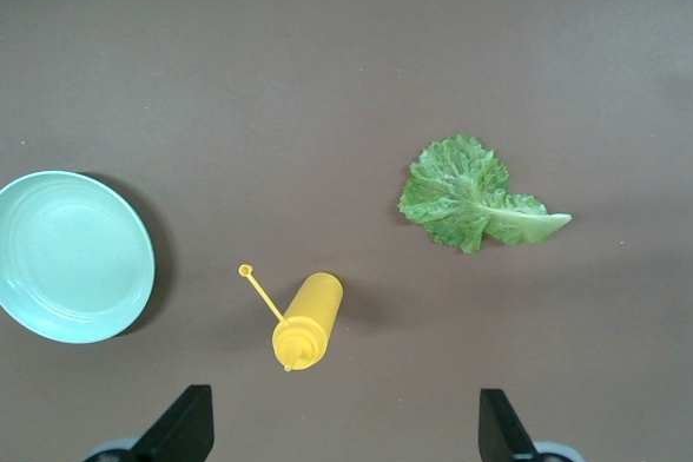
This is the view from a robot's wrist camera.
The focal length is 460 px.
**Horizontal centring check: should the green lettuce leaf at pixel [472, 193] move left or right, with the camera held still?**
left

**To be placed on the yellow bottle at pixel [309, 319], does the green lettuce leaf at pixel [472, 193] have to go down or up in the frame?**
down

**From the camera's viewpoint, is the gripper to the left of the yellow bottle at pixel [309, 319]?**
nope

